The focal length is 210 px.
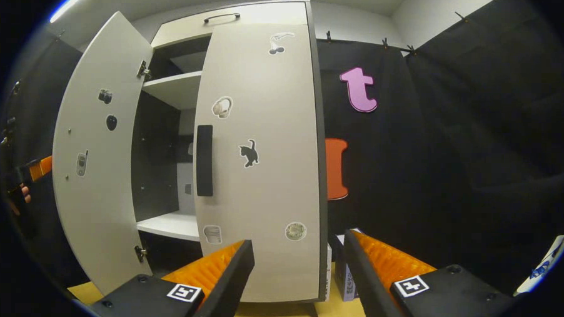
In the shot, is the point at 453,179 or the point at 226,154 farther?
the point at 453,179

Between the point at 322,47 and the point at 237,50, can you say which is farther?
the point at 322,47

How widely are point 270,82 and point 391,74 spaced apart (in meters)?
0.946

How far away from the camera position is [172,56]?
0.557 m

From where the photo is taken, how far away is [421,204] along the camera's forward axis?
886 millimetres

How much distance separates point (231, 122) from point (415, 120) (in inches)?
39.58

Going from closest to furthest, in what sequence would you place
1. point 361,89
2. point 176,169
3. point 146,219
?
point 146,219 → point 176,169 → point 361,89

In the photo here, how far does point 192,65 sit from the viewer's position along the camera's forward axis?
654 mm

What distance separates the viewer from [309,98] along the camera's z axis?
0.428 metres

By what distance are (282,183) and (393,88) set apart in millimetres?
992

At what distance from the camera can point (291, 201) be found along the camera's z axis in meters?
0.412

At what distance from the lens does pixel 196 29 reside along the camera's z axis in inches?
18.64

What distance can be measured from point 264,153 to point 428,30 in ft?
6.910

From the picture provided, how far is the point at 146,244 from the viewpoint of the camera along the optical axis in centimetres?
49.0

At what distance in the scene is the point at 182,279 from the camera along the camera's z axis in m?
0.084

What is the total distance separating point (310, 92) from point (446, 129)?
86.4cm

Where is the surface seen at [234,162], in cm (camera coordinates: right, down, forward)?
(-10.1, 0.9, 41.5)

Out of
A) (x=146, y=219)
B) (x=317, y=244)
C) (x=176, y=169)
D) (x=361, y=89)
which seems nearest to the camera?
(x=317, y=244)

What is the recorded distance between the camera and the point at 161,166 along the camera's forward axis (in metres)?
0.632

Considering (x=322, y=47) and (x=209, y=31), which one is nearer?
(x=209, y=31)

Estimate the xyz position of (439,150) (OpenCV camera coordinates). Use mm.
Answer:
(833, -42, 823)

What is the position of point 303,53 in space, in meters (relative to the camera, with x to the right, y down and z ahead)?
(0.051, -0.299, 0.439)

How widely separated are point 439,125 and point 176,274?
1193 mm
